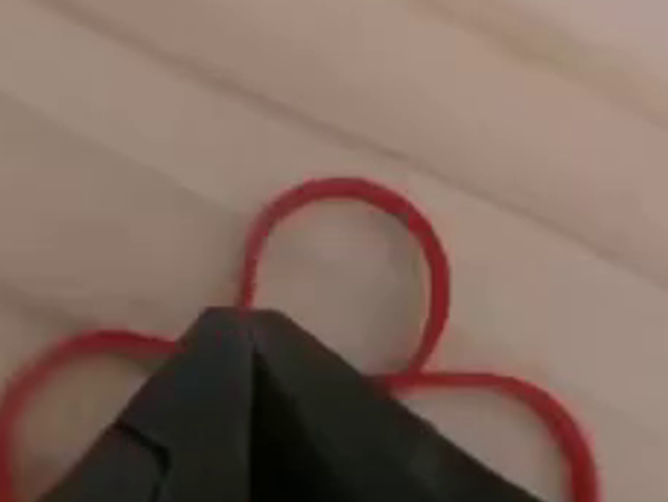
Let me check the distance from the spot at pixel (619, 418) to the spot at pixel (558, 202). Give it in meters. around 0.029 meters
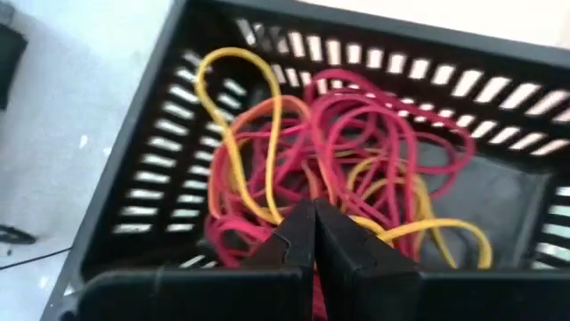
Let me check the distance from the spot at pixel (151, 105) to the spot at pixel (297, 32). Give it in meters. around 0.058 meters
